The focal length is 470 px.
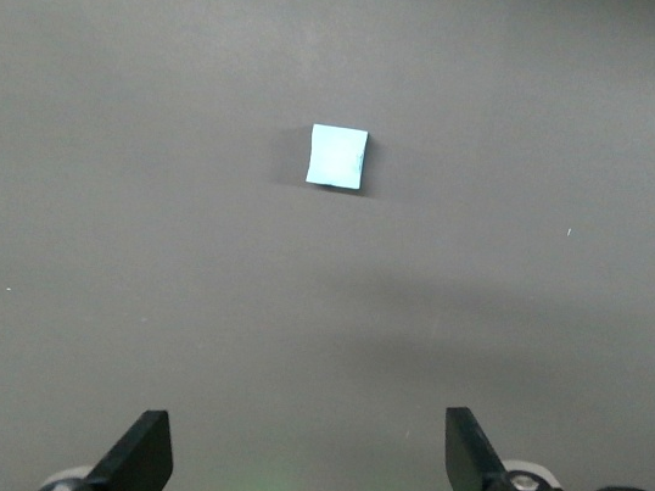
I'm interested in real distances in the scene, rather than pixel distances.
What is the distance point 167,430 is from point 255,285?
0.457 meters

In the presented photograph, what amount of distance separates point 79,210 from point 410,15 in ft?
1.517

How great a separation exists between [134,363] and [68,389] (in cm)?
10.9

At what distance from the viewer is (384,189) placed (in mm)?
566

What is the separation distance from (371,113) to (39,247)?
45.8cm

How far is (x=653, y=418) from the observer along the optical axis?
1.967 feet

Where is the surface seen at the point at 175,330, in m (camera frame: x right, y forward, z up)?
(-0.201, 0.630, -0.114)

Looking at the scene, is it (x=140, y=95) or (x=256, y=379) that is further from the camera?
(x=256, y=379)

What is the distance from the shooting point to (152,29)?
0.548 meters

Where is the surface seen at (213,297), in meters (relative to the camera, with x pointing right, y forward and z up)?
(-0.147, 0.614, -0.068)

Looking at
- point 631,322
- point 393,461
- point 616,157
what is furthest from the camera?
point 393,461

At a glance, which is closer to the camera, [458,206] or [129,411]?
[458,206]

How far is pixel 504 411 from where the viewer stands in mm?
615

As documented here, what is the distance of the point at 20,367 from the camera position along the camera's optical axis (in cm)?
66.1

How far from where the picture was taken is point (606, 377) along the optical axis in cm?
59.3

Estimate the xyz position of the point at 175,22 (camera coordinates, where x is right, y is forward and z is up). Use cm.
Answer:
(-17.1, 54.5, 25.2)

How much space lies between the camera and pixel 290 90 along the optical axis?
55.1 cm

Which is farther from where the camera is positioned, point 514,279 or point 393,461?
point 393,461

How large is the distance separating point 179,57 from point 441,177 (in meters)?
0.334

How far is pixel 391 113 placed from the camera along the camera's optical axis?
54.6 cm

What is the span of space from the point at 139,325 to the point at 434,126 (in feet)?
1.495

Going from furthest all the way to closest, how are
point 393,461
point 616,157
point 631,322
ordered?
point 393,461 → point 631,322 → point 616,157

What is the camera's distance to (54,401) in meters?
0.668
